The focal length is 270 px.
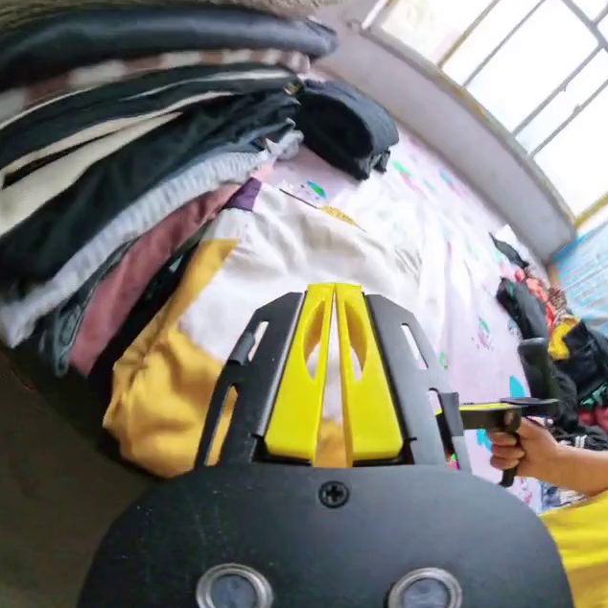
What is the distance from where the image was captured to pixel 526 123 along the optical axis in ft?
7.098

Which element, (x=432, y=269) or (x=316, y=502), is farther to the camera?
(x=432, y=269)

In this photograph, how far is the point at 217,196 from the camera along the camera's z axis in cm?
43.4

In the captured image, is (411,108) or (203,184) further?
(411,108)

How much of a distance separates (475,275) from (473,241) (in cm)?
44.7

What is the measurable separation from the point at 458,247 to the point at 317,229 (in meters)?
1.338

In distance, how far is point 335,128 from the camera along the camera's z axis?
1115mm

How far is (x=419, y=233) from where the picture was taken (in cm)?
125.7

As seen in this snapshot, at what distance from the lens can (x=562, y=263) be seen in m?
2.566

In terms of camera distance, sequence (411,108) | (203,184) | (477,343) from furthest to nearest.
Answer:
(411,108)
(477,343)
(203,184)

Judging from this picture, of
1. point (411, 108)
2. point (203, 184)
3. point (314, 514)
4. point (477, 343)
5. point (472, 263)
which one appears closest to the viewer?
point (314, 514)

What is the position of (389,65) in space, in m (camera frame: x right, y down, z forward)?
(0.915, -2.671, 2.196)

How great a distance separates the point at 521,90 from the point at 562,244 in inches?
84.66

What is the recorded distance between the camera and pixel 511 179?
2.459 meters

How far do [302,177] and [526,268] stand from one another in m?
2.295

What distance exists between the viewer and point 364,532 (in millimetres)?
41

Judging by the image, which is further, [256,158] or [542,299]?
[542,299]

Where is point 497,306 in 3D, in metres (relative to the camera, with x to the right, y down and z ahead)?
(1.145, 0.025, 1.349)

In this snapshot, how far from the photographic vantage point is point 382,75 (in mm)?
2290

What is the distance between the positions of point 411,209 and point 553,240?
121.85 inches

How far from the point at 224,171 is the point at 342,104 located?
39.42 inches

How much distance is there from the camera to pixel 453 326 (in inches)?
39.33

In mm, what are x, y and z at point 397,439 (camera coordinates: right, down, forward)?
(24, 36, 64)
